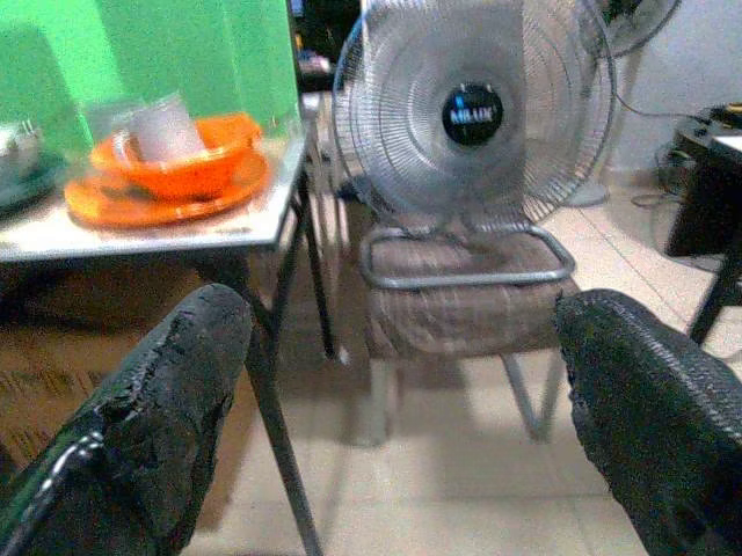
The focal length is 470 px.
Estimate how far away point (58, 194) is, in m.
0.541
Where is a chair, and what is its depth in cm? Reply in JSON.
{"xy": [465, 295], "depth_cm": 76.6}
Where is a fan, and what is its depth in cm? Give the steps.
Location: (477, 115)
Opposite edges: (339, 143), (603, 143)
Size in the image = 603 - 339 = 264 px
Actual size ≈ 41.3 cm
Distance from the camera = focal length · actual size / size in the image = 470 · 41.3 / 264 = 73.5 cm
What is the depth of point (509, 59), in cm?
68.6
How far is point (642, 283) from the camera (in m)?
1.269
